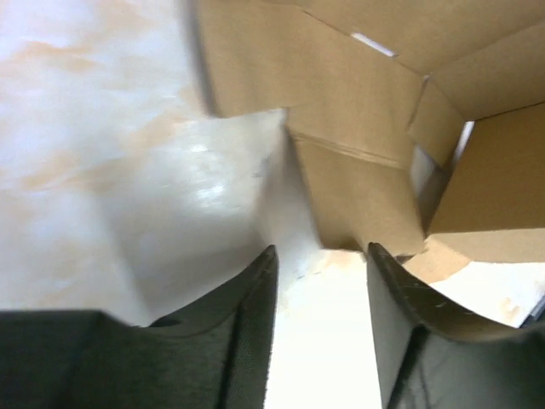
fingertips → the box at [385, 70] - 10 cm
